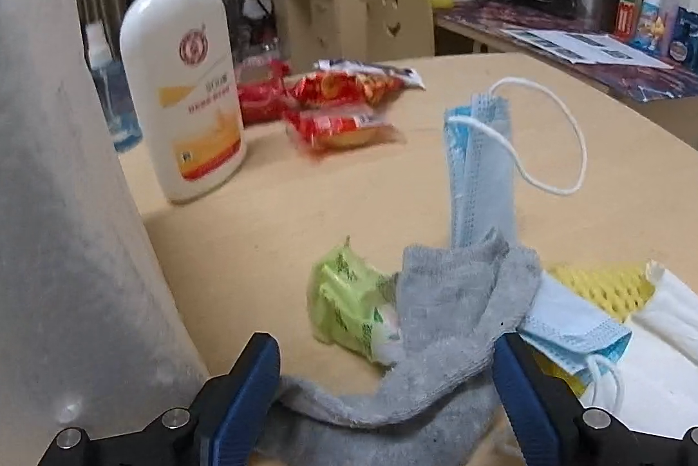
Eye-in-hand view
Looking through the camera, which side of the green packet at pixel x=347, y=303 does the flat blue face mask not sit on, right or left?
Left.

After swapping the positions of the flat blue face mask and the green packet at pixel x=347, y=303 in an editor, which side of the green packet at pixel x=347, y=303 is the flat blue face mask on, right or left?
Left.

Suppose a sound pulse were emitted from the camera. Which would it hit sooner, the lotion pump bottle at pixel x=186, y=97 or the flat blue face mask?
The flat blue face mask.

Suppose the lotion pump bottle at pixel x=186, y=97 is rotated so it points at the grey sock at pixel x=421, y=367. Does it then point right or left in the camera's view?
Right.

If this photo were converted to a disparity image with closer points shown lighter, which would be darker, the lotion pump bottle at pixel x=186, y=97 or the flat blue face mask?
The lotion pump bottle.

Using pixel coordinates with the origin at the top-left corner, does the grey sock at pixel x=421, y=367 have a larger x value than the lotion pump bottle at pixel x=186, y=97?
Yes.

